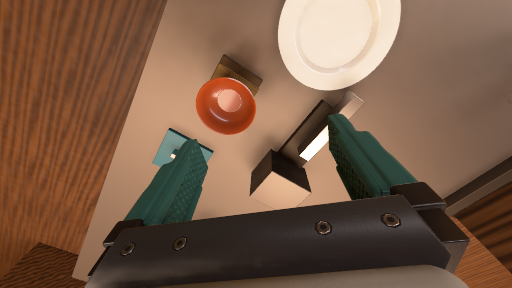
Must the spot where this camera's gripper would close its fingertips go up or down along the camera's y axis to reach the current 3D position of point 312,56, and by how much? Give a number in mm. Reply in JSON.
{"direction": "up", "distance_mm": 185}

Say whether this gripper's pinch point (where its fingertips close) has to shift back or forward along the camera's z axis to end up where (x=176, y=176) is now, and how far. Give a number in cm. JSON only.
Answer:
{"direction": "back", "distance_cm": 3.9}

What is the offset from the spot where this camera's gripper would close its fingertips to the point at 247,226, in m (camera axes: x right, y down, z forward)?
(-0.008, 0.026, -0.090)

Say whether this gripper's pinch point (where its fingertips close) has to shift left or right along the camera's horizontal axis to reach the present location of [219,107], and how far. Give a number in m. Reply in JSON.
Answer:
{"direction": "left", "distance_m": 0.079}

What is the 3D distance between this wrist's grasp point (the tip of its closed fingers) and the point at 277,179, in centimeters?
34.3

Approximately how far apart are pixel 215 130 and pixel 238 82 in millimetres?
105

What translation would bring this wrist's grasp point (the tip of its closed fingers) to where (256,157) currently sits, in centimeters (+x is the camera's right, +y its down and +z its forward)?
(-0.4, 3.8, 42.0)

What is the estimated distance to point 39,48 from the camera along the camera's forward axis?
1164 millimetres

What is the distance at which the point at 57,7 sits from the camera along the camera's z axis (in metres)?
1.060

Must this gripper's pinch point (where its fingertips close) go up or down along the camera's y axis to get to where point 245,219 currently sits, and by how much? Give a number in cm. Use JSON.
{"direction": "down", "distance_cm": 2.5}

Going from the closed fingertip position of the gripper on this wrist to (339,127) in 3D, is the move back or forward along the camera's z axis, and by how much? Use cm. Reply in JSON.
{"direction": "back", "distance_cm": 3.1}

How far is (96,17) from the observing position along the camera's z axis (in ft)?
3.532

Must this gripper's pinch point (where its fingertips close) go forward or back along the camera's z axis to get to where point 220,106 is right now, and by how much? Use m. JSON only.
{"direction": "forward", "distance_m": 0.260}

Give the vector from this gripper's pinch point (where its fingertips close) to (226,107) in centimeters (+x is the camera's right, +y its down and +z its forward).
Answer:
(-6.5, -7.4, 26.1)

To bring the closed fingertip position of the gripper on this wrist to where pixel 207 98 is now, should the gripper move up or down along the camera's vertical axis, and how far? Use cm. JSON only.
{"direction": "up", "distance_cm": 8.8}

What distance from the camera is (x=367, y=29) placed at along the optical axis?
0.405 meters

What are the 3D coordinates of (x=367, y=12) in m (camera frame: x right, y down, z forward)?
(0.213, -0.251, 0.391)

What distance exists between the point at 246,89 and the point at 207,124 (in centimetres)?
10.0

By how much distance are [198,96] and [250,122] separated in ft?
0.341

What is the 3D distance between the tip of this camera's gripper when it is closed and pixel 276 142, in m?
0.397
